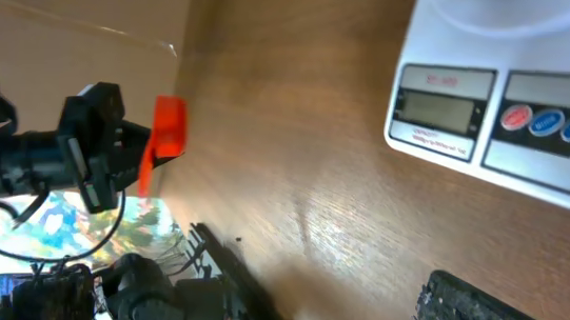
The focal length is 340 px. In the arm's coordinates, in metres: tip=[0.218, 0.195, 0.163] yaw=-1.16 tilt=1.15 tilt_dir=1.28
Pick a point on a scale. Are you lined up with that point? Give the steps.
Scale: at (495, 111)
Spot straight below the gripper: (546, 260)
Gap right in the image ≈ -0.007 m
Gap up in the image ≈ 0.083 m
Image right, in the arm's axes = (cos(yaw), sin(yaw)) = (cos(-1.16), sin(-1.16)) = (0.399, -0.917)
Image up, in the arm's axes = (-sin(yaw), cos(yaw)) = (0.917, 0.399)
Move = gap right × image right + gap up × image up = -0.007 × (0.399, -0.917) + 0.083 × (0.917, 0.399) = (0.073, 0.040) m
New position = tip + move = (0.218, 0.195) + (0.073, 0.040) = (0.291, 0.235) m
Distance to move = √(0.073² + 0.040²) = 0.083 m
Lined up (within 0.02 m)? 0.083 ≥ 0.02, so no
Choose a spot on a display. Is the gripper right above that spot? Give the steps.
Display: at (441, 112)
Spot straight below the gripper: (546, 260)
Gap right in the image ≈ -0.038 m
Gap up in the image ≈ 0.092 m
Image right, in the arm's axes = (cos(yaw), sin(yaw)) = (cos(-1.16), sin(-1.16)) = (0.399, -0.917)
Image up, in the arm's axes = (-sin(yaw), cos(yaw)) = (0.917, 0.399)
Move = gap right × image right + gap up × image up = -0.038 × (0.399, -0.917) + 0.092 × (0.917, 0.399) = (0.069, 0.072) m
New position = tip + move = (0.218, 0.195) + (0.069, 0.072) = (0.287, 0.267) m
Distance to move = √(0.069² + 0.072²) = 0.100 m
Lined up (within 0.02 m)? 0.100 ≥ 0.02, so no
